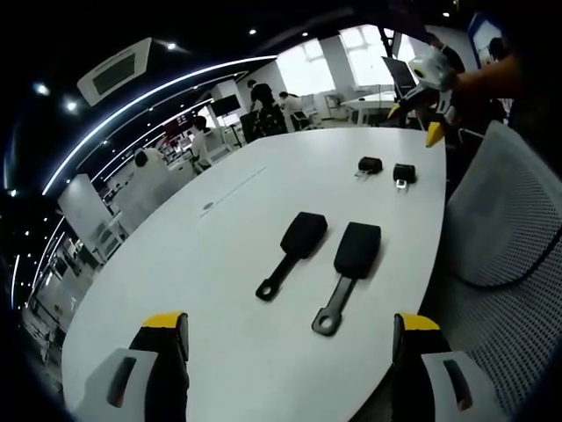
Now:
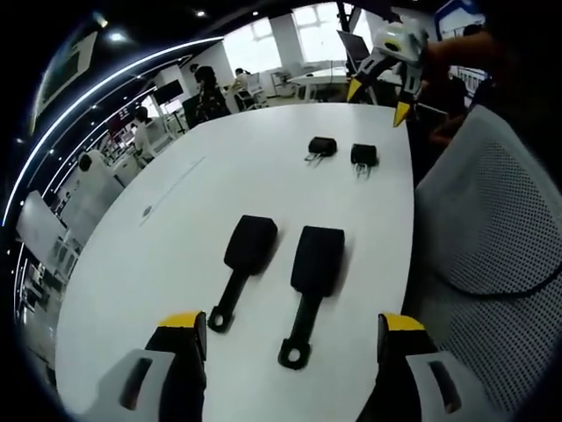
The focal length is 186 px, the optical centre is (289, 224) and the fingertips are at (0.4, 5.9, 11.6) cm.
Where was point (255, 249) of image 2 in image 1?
[307, 238]
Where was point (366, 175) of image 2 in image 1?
[405, 190]
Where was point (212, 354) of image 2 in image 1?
[255, 318]
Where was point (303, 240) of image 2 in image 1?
[347, 233]
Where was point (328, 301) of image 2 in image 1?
[363, 283]
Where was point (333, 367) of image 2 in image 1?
[359, 338]
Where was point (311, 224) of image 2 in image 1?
[355, 221]
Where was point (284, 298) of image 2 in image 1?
[326, 276]
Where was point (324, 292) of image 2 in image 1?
[360, 275]
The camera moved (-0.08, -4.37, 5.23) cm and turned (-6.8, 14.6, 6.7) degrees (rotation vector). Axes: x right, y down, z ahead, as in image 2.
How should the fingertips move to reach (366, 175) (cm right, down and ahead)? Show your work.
Same point in image 1: (405, 190)
Lens distortion: too large to triangulate
Depth: about 29.4 cm
Right of the camera: about 13.3 cm
Down from the camera: about -8.5 cm
From the fingertips = (right, down, depth) - fingertips = (13.3, -8.5, 29.4) - (0.4, 5.9, 11.6) = (12.9, -14.4, 17.8) cm
If I closed now, would that point be between the fingertips? no
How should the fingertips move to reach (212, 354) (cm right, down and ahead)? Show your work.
Same point in image 1: (255, 318)
Lens distortion: too large to triangulate
Depth: about 16.5 cm
Right of the camera: about -9.0 cm
Down from the camera: about 15.2 cm
From the fingertips = (right, down, depth) - fingertips = (-9.0, 15.2, 16.5) - (0.4, 5.9, 11.6) = (-9.4, 9.3, 4.9) cm
If I closed now, would that point be between the fingertips? no
